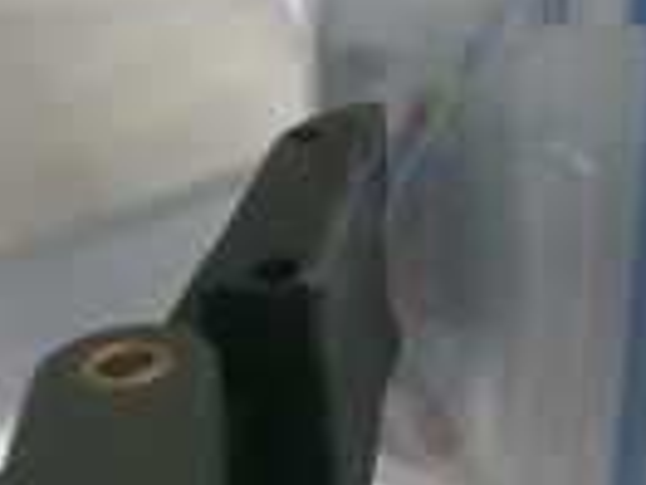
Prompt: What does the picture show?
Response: A blurry close-up of dark gripper-like parts with round holes next to a translucent, cloudy plastic object, with a pale background.

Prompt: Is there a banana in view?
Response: No, there is no banana in view.

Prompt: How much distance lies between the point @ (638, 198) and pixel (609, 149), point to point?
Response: 0.5 cm.

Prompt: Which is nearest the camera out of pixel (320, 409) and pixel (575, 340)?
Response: Pixel (320, 409).

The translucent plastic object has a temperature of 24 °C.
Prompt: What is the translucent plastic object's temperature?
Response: 24 °C

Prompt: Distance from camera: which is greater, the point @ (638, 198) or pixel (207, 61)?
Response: Pixel (207, 61).

